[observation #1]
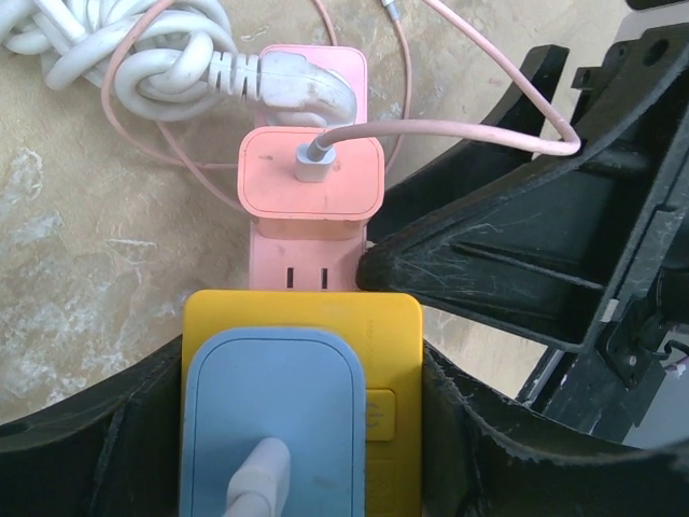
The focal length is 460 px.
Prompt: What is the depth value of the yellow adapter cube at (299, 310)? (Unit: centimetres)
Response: Approximately 11.2 centimetres.

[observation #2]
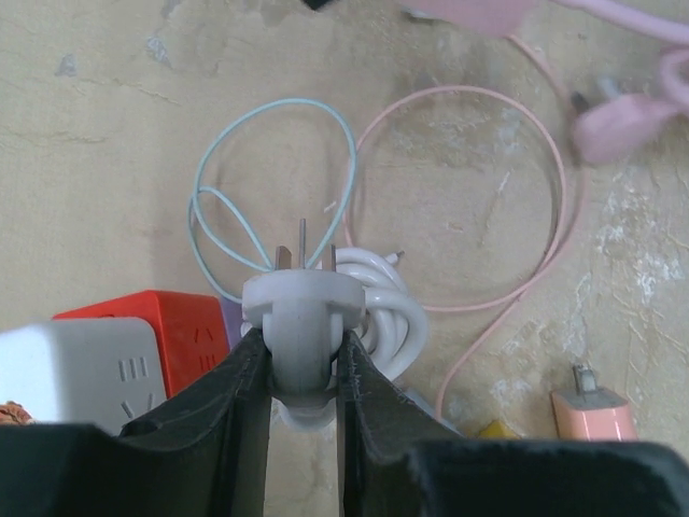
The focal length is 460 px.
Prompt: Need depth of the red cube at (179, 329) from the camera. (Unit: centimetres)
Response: 21.2 centimetres, roughly.

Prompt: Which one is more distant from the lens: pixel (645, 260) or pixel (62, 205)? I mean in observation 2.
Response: Pixel (62, 205) is further.

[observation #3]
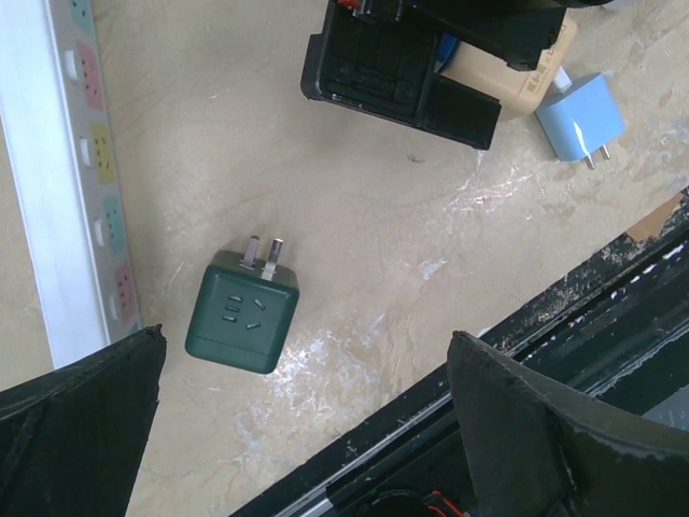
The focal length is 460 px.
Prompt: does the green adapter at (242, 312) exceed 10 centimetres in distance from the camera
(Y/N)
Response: Y

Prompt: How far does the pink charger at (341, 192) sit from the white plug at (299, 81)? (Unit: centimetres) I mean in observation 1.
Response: Roughly 4.4 centimetres.

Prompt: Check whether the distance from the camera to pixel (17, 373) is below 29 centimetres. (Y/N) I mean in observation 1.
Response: Y

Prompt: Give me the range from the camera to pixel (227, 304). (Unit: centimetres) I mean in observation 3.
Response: The camera is 26.4 centimetres from pixel (227, 304).

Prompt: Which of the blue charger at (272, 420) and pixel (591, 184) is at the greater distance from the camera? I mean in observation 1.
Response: The farther one is pixel (591, 184).

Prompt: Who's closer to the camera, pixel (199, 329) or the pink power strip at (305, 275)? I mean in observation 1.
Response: Going with pixel (199, 329).

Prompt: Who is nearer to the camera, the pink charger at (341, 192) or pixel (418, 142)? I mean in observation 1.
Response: The pink charger at (341, 192) is the nearer one.

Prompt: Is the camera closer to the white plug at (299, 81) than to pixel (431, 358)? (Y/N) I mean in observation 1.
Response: N

